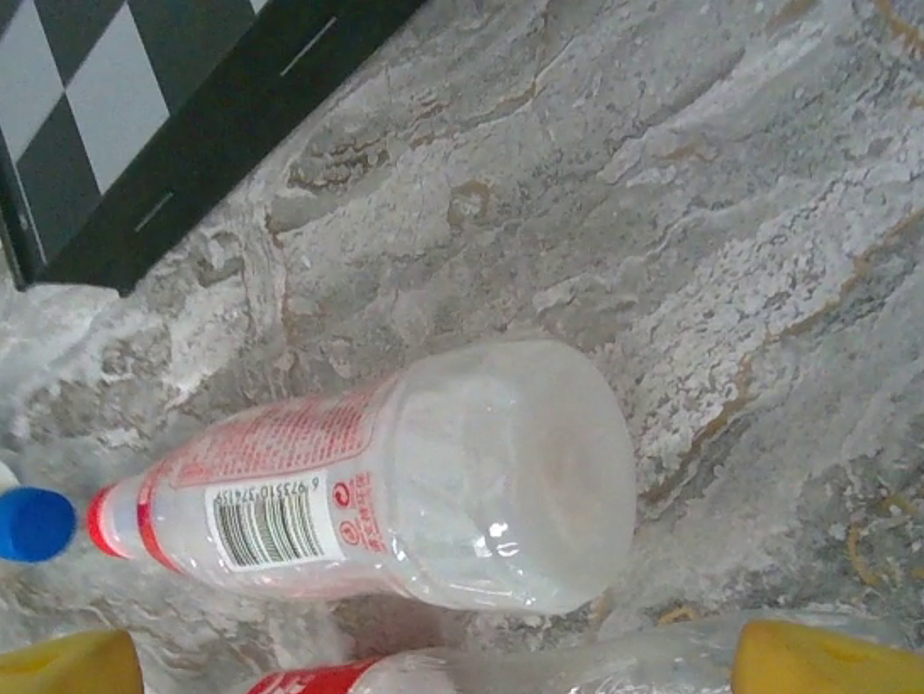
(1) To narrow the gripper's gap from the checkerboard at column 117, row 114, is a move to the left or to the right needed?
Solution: left
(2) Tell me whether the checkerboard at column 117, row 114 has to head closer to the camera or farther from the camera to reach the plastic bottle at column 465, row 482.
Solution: closer
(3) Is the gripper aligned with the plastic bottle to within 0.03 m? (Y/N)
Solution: Y.
